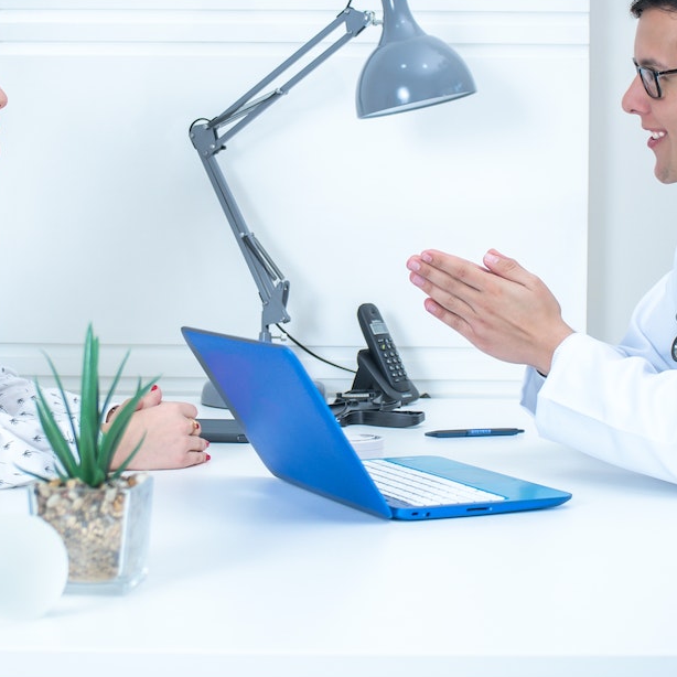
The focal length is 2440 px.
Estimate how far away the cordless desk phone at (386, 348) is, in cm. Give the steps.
Opposite edges: (361, 304), (403, 394)
Real span parallel to the image plane ≈ 15.6 cm
Apparent span = √((403 - 361)² + (394 - 304)²) = 99 px
Distance from the camera = focal length · real span / apparent span = 2440 · 15.6 / 99 = 384.5 cm
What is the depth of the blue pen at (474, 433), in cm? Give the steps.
Opposite edges: (425, 434), (524, 431)
Real span parallel to the image plane ≈ 14.0 cm
Apparent span = √((524 - 425)² + (434 - 431)²) = 99 px
Distance from the camera = focal length · real span / apparent span = 2440 · 14.0 / 99 = 345.1 cm
